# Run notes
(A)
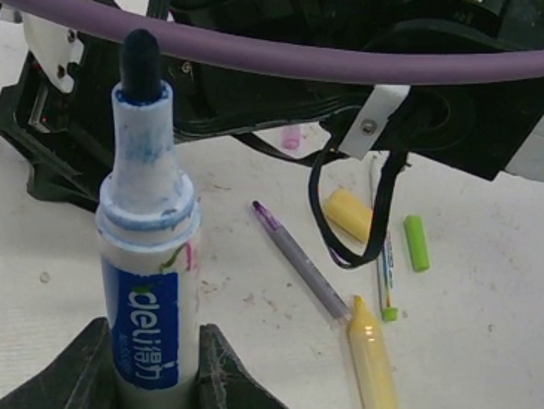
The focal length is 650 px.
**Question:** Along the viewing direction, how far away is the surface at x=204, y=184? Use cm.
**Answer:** The depth of the surface at x=204, y=184 is 45.3 cm.

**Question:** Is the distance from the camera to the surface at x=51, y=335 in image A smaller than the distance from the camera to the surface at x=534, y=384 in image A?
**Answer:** yes

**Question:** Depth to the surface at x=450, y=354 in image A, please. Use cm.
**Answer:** In camera coordinates, the surface at x=450, y=354 in image A has a depth of 48.8 cm.

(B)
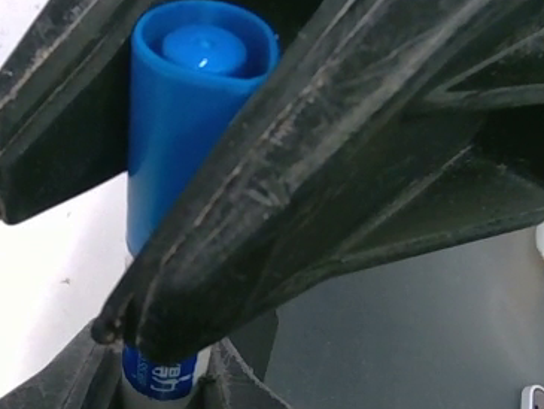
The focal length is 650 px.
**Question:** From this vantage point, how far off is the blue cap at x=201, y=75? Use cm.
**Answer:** The distance from the camera to the blue cap at x=201, y=75 is 7.3 cm.

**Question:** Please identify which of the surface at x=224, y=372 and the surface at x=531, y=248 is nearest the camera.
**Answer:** Between the surface at x=224, y=372 and the surface at x=531, y=248, the one closer to the camera is the surface at x=224, y=372.

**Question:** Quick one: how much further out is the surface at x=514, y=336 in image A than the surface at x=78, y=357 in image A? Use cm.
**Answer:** The range offset of the surface at x=514, y=336 in image A beyond the surface at x=78, y=357 in image A is 41.3 cm.

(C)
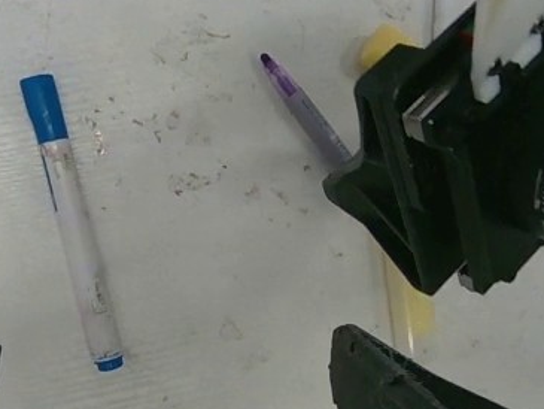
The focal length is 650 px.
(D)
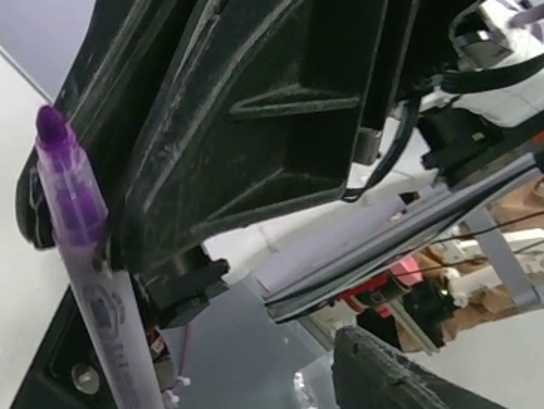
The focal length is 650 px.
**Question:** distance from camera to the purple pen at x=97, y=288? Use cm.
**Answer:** In this image, the depth of the purple pen at x=97, y=288 is roughly 11.2 cm.

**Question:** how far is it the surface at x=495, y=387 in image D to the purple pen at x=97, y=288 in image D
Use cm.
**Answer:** A string stretched from the surface at x=495, y=387 in image D to the purple pen at x=97, y=288 in image D would measure 307.8 cm.

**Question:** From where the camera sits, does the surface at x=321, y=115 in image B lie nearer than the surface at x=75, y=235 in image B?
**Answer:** yes

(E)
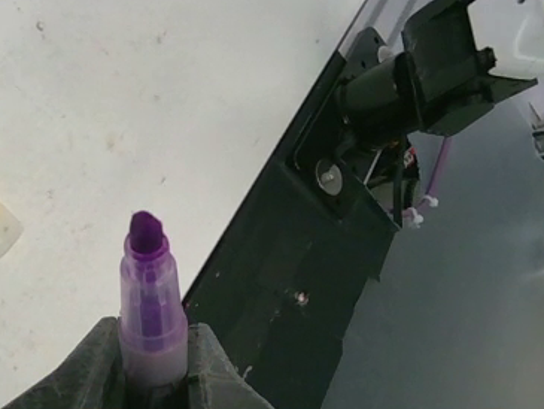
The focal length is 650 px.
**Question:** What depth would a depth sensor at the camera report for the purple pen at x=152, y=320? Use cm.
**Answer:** In this image, the depth of the purple pen at x=152, y=320 is roughly 9.5 cm.

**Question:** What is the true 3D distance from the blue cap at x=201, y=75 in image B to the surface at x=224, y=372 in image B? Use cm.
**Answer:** distance from the blue cap at x=201, y=75 in image B to the surface at x=224, y=372 in image B is roughly 5.3 cm

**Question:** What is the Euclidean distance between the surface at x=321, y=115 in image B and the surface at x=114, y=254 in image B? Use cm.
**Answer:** Measured in 3D, the distance from the surface at x=321, y=115 in image B to the surface at x=114, y=254 in image B is 42.3 cm.

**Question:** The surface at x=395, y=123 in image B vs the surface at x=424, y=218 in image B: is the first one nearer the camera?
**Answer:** yes

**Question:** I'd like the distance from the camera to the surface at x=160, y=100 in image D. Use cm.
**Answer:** The camera sees the surface at x=160, y=100 in image D at a depth of 11.7 cm.

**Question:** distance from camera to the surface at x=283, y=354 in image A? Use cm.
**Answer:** The camera is separated from the surface at x=283, y=354 in image A by 42.7 cm.

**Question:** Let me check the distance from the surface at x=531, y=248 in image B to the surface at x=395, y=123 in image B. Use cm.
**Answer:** A string stretched from the surface at x=531, y=248 in image B to the surface at x=395, y=123 in image B would measure 78.5 cm.

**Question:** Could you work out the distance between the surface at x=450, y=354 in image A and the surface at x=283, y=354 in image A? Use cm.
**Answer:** Going straight from the surface at x=450, y=354 in image A to the surface at x=283, y=354 in image A covers 13.7 cm.

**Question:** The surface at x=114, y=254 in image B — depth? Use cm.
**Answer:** From the lens, the surface at x=114, y=254 in image B is about 46.7 cm away.

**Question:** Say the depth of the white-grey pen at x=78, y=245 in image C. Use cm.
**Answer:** The camera sees the white-grey pen at x=78, y=245 in image C at a depth of 30.7 cm.

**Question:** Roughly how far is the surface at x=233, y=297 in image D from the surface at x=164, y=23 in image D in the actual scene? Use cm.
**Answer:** The vector from the surface at x=233, y=297 in image D to the surface at x=164, y=23 in image D has a length of 74.6 cm.

